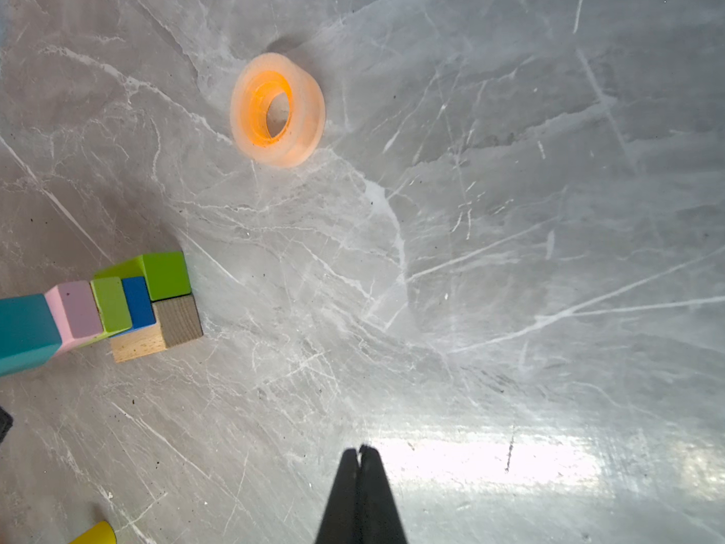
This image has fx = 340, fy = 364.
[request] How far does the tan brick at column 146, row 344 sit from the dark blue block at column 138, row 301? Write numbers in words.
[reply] thirty millimetres
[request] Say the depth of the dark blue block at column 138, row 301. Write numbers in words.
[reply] two hundred fourteen millimetres
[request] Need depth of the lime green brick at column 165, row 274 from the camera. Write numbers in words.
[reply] two hundred thirty-two millimetres
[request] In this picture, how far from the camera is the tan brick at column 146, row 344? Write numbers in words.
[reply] two hundred twenty-seven millimetres
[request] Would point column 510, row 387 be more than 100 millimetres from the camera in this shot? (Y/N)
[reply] Y
